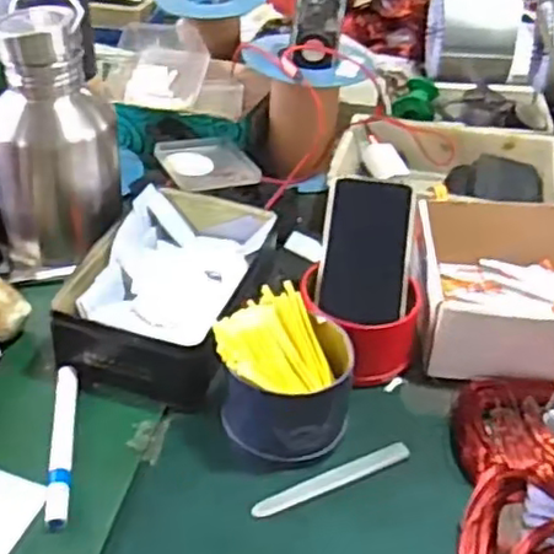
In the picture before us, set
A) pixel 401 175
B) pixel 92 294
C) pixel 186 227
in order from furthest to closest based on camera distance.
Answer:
pixel 401 175 → pixel 186 227 → pixel 92 294

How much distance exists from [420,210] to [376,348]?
14.2 centimetres

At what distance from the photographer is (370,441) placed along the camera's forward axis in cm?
62.4

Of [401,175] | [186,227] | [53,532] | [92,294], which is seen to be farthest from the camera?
[401,175]

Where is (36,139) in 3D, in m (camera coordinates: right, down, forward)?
(-0.228, -0.131, 0.725)

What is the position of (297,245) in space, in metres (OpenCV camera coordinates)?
(0.023, -0.036, 0.856)

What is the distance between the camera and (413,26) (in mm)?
1283

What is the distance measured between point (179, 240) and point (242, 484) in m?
0.294

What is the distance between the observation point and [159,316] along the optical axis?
0.695m

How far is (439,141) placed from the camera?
932 millimetres

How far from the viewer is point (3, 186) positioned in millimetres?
751

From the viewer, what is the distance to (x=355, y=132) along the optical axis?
3.097 ft

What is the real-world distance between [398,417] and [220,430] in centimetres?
14.5

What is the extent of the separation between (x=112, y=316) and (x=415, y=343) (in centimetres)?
27.0

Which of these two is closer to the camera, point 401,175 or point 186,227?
point 186,227

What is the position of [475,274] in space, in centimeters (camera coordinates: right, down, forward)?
(20.2, -0.4, 79.7)

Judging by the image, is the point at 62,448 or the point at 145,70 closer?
the point at 62,448

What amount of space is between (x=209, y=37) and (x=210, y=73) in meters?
0.130

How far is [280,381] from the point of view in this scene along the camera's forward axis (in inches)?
23.10

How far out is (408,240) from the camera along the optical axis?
703 mm

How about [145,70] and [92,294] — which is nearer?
[92,294]

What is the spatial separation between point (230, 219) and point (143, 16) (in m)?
0.584

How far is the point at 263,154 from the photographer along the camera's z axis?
0.998 metres
